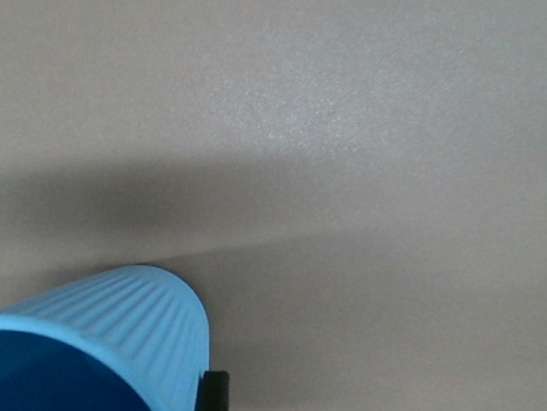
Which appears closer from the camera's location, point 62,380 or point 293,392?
point 62,380

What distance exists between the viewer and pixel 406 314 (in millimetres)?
224

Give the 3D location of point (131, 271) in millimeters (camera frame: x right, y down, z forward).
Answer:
(-53, 25, 196)

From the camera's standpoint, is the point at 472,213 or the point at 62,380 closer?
the point at 62,380

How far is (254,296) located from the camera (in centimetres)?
21.8

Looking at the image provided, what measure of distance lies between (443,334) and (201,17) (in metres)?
0.162

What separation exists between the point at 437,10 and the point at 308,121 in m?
0.066

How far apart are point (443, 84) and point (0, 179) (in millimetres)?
180

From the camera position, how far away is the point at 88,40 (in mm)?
201

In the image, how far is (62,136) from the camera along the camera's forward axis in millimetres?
205

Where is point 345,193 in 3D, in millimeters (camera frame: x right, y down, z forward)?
(29, -5, 216)

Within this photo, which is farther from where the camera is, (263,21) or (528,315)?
(528,315)

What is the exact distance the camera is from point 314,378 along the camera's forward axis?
0.734ft

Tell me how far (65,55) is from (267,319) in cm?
13.2

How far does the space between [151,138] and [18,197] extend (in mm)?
59

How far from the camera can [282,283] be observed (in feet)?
0.716

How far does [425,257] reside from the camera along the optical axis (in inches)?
8.73

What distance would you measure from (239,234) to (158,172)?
41mm

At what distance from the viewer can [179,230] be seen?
0.212 metres

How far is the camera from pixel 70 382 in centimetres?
19.7

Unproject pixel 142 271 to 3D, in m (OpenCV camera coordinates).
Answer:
(-0.050, 0.025, 0.198)
